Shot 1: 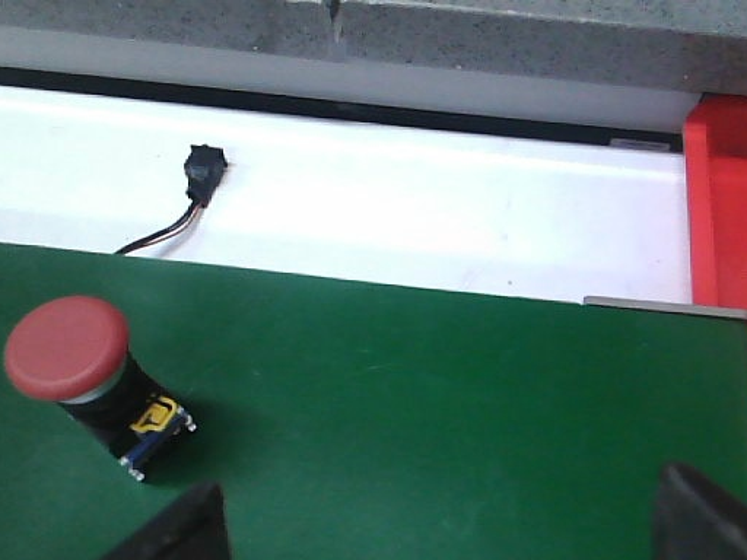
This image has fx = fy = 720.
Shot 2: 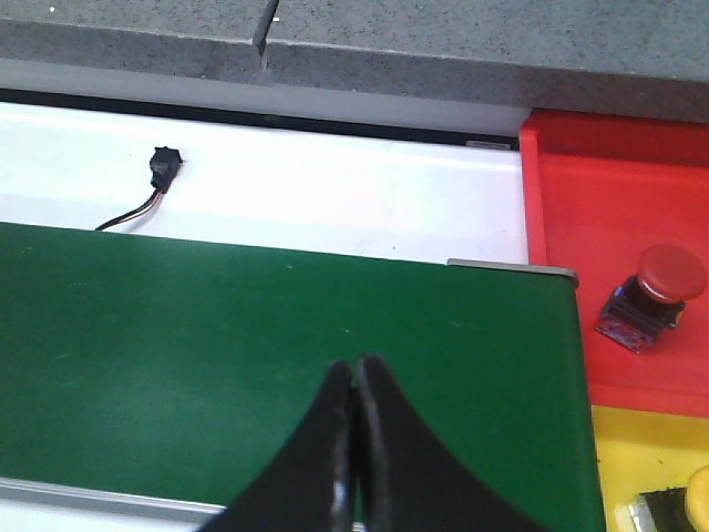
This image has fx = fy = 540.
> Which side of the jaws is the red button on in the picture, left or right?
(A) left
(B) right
(B) right
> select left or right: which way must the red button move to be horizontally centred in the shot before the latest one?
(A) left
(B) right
(B) right
